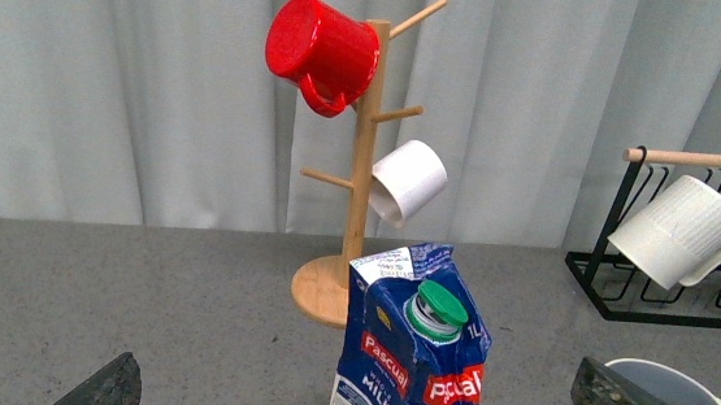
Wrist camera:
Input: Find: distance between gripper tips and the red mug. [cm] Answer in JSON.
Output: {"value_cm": 35.1}
